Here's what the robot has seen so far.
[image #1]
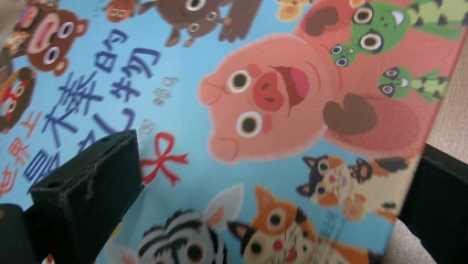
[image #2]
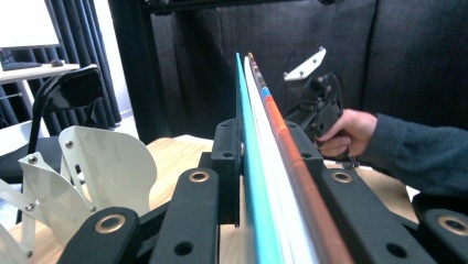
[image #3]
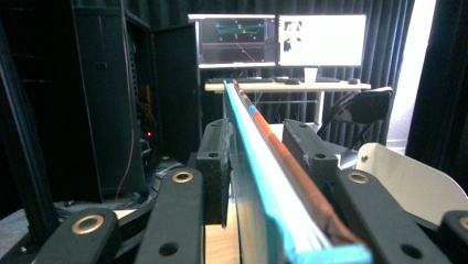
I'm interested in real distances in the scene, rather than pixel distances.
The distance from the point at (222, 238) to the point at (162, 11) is 1908 mm.
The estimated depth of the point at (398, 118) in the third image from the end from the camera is 74 mm.
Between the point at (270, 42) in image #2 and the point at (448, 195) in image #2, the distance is 1033 mm.
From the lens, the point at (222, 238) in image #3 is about 392 mm away.
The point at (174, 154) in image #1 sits 97 mm from the camera.
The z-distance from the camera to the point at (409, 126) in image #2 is 362 mm.
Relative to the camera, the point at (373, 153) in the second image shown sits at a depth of 376 mm.
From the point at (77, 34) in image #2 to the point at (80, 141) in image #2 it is 2180 mm.
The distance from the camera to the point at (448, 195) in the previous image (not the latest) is 359 mm.
